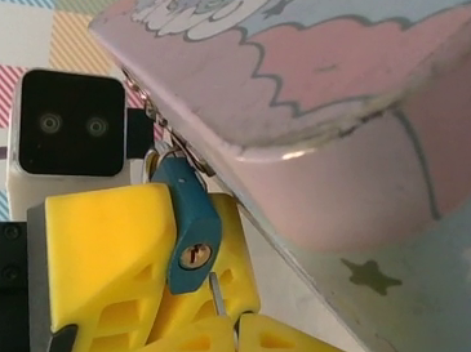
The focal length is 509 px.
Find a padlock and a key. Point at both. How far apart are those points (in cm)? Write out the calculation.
Padlock: pixel (189, 228), depth ~ 11.3 cm
Key: pixel (217, 294), depth ~ 13.1 cm
Difference across the image ~ 2.1 cm
Depth difference = 13.1 - 11.3 = 1.8 cm
Distance = sqrt(difference across the image**2 + depth difference**2) = sqrt(2.1**2 + 1.8**2) = 2.8 cm
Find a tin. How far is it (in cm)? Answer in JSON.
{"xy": [465, 98], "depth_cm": 5.1}
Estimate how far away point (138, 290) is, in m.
0.12
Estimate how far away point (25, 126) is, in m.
0.19
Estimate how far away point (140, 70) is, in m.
0.10
